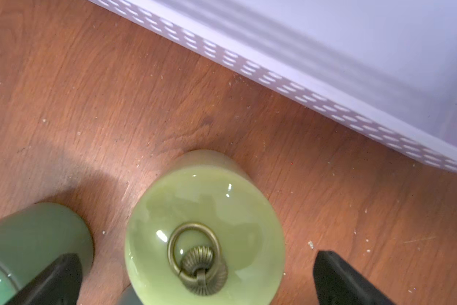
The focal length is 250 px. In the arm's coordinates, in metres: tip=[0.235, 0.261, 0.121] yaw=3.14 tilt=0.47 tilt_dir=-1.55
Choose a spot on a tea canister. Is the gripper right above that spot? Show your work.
Tea canister: pixel (204, 242)
Going straight down, the gripper lands at: (201, 249)
Gap right in the picture: about 0.002 m
Gap up in the picture: about 0.002 m
Picture right, in the arm's axes = (cos(yaw), sin(yaw)) = (cos(3.14), sin(3.14)) = (-1.000, 0.002)
Picture up, in the arm's axes = (-sin(yaw), cos(yaw)) = (-0.002, -1.000)
Move = gap right * picture right + gap up * picture up = 0.002 * (-1.000, 0.002) + 0.002 * (-0.002, -1.000) = (-0.002, -0.002) m
New position = tip + move = (0.235, 0.261) + (-0.002, -0.002) = (0.233, 0.259) m
Distance to move = sqrt((-0.002)^2 + (-0.002)^2) = 0.003 m
Lined up (within 0.02 m)? 0.003 < 0.02, so yes
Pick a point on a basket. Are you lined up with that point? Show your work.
Basket: pixel (202, 36)
Going straight down, the gripper lands at: (201, 249)
Gap right in the picture: about 0.000 m
Gap up in the picture: about 0.093 m
Picture right, in the arm's axes = (cos(yaw), sin(yaw)) = (cos(3.14), sin(3.14)) = (-1.000, 0.002)
Picture up, in the arm's axes = (-sin(yaw), cos(yaw)) = (-0.002, -1.000)
Move = gap right * picture right + gap up * picture up = 0.000 * (-1.000, 0.002) + 0.093 * (-0.002, -1.000) = (0.000, -0.093) m
New position = tip + move = (0.235, 0.261) + (0.000, -0.093) = (0.235, 0.168) m
Distance to move = sqrt(0.000^2 + (-0.093)^2) = 0.093 m
Lined up (within 0.02 m)? 0.093 >= 0.02, so no
